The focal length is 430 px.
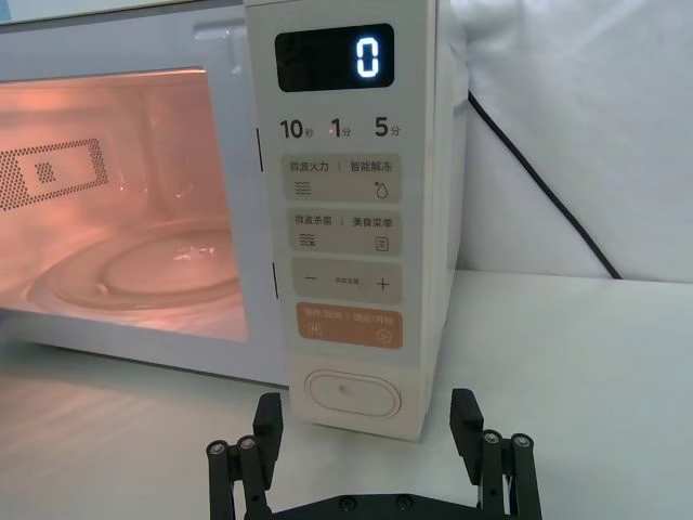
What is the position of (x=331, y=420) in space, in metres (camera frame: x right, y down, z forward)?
(-0.009, 0.097, 0.262)

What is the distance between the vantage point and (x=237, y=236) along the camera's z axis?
23.1 centimetres

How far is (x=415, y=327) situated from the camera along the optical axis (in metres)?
0.219

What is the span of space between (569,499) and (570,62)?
37.0 cm

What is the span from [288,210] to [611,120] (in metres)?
0.358

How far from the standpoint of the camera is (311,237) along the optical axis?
0.711 ft

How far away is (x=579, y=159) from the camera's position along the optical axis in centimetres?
42.9

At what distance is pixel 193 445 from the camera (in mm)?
274

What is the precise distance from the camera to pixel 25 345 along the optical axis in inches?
15.50

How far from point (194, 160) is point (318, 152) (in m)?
0.355

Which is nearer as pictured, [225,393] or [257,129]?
[257,129]

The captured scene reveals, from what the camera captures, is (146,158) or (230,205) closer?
(230,205)

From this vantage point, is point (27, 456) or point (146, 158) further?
point (146, 158)

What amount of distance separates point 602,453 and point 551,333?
0.440 ft

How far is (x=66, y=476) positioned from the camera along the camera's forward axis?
25.7 centimetres

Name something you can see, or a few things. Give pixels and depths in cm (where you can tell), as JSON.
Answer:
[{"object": "black power cable", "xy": [541, 184]}, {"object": "wide cream button", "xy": [352, 393], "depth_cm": 24.8}, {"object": "orange key", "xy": [349, 326], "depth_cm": 23.0}, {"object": "display", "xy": [367, 56], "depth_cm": 17.6}]

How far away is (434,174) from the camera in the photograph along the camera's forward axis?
0.199 meters

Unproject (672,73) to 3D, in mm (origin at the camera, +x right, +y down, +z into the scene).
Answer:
(289, -168, 374)
